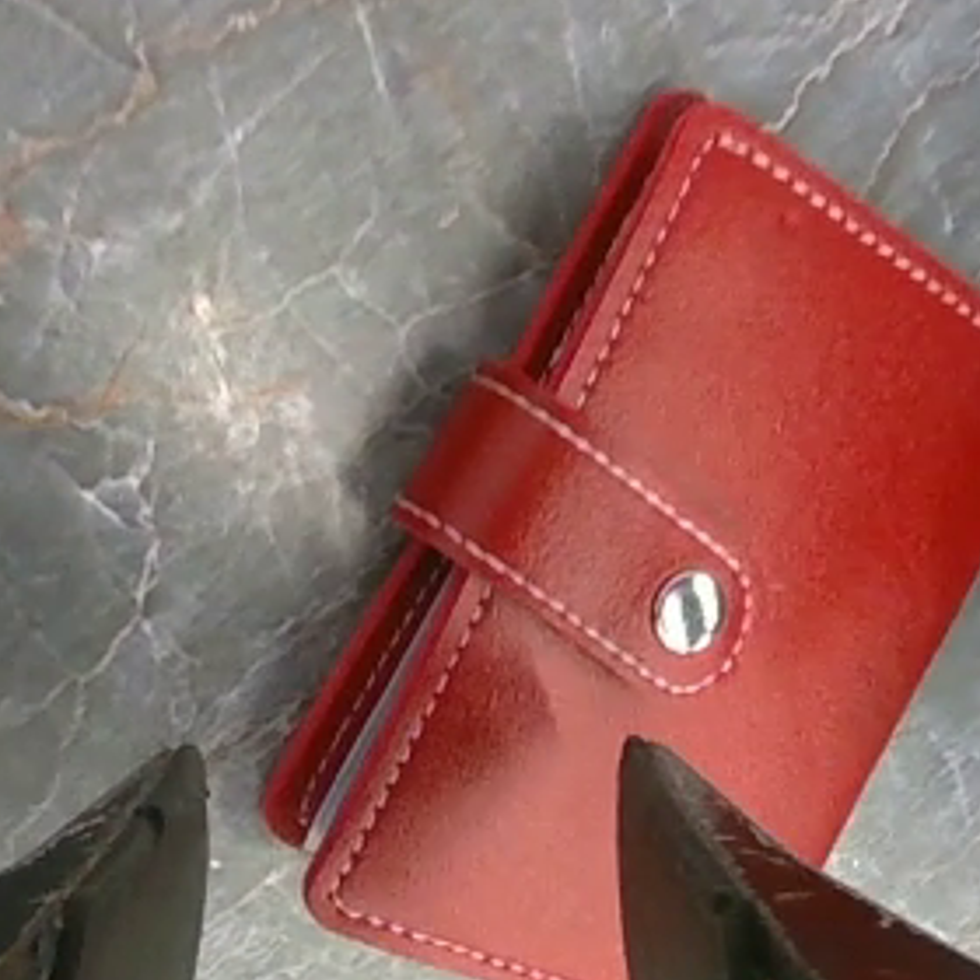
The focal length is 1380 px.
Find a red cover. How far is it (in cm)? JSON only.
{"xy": [750, 393], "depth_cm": 16.3}
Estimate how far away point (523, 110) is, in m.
0.16
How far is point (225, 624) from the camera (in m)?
0.16
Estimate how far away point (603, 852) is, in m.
0.17
